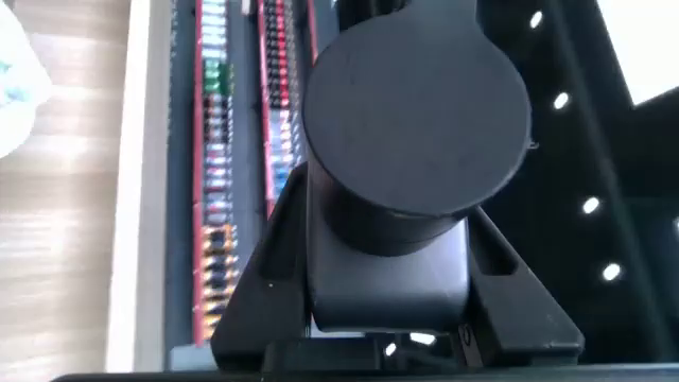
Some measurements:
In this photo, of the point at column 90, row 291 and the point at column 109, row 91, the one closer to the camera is the point at column 90, row 291.
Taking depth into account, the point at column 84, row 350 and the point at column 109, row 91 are 44.8 cm apart.
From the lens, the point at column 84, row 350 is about 51.5 cm away.
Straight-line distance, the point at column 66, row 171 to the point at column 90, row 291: 20.9 cm.
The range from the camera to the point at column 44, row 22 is 64.3 cm.
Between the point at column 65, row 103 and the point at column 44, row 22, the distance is 17.9 cm.
